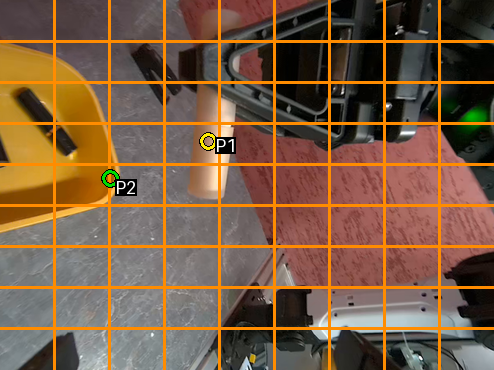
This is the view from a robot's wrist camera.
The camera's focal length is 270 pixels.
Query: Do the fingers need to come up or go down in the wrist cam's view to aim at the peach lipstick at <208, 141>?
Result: Up.
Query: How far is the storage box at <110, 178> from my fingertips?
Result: 10.4 in.
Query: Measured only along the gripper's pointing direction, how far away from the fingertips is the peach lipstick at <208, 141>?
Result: 2.9 in.
